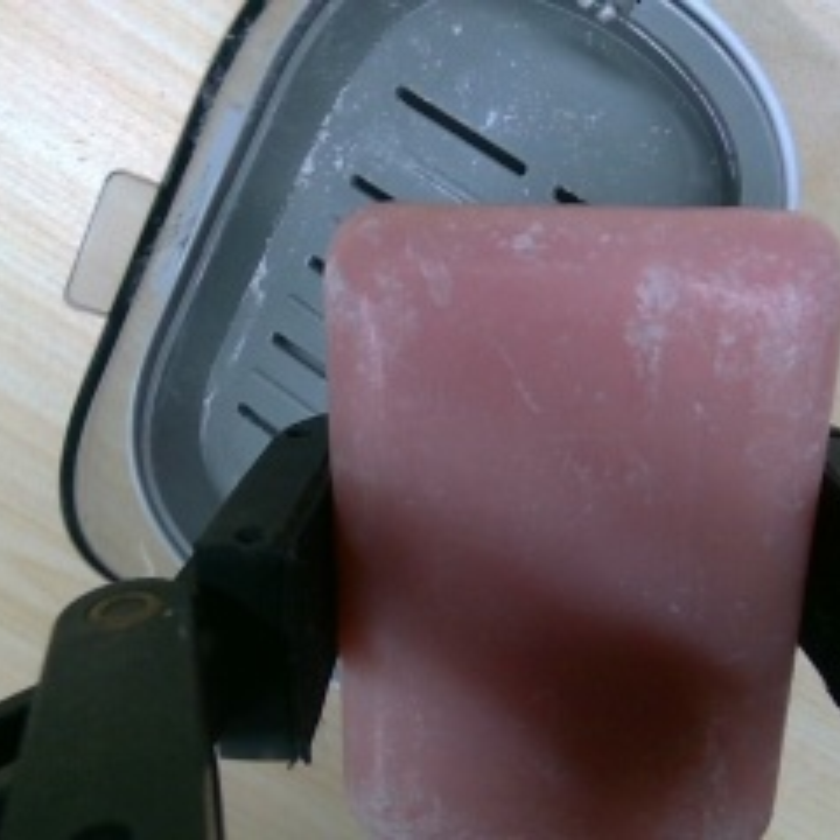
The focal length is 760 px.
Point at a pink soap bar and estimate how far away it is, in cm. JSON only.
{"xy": [582, 355], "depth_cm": 7.2}
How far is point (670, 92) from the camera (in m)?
0.114
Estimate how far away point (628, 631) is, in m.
0.079
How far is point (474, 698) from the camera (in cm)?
8.2
